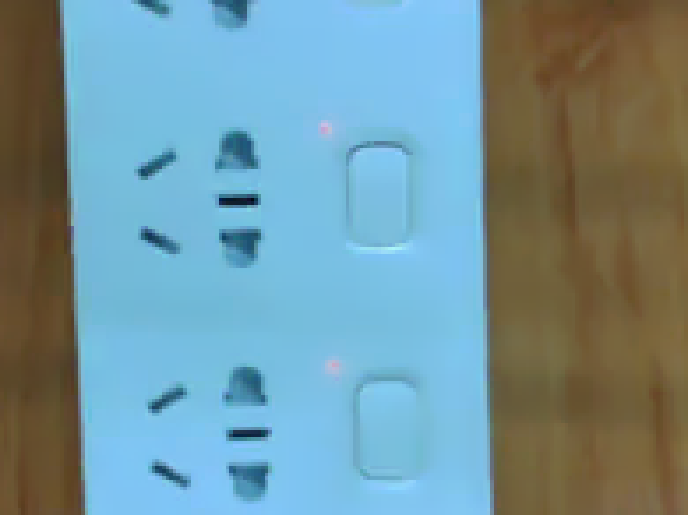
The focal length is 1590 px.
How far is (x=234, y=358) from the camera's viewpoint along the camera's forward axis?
28.4 centimetres

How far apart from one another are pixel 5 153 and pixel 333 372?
0.079m

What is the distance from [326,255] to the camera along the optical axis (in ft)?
0.936

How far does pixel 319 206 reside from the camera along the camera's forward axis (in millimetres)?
285

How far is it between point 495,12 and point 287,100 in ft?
0.174

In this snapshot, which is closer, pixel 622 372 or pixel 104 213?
pixel 104 213

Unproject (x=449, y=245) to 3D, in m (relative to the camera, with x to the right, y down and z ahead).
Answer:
(0.019, -0.002, 0.288)

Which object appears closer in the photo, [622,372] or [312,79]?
[312,79]

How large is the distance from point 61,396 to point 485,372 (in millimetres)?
83

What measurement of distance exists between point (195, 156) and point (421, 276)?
0.045 metres

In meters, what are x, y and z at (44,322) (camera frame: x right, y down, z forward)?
(-0.059, 0.013, 0.308)

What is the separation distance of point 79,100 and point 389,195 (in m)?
0.058

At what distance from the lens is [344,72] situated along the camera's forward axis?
11.22 inches

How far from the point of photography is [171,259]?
28.2 cm

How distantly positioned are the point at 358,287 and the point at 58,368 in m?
0.065

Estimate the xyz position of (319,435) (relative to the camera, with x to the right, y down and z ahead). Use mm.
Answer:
(-4, 32, 285)

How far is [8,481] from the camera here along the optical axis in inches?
12.13

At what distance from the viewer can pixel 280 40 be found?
28.4 centimetres

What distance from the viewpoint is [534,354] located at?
0.318m

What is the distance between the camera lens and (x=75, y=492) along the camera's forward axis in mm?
309
